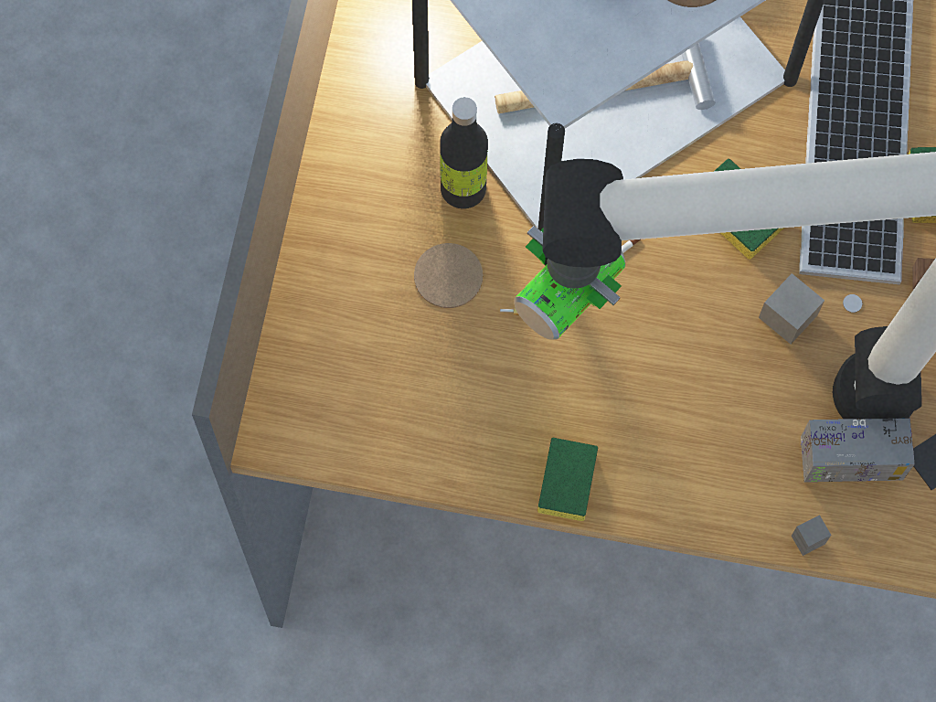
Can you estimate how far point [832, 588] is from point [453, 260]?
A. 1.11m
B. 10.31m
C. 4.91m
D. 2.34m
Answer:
A
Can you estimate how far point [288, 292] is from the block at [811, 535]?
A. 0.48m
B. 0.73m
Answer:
B
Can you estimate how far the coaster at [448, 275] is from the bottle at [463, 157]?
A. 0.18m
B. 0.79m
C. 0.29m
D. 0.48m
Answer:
A
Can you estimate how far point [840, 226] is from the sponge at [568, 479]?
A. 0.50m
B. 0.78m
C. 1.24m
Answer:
A
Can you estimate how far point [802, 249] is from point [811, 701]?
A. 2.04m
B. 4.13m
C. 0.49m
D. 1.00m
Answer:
D
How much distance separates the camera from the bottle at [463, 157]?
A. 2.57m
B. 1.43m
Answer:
A
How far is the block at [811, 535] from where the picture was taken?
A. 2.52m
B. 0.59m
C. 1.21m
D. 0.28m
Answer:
A
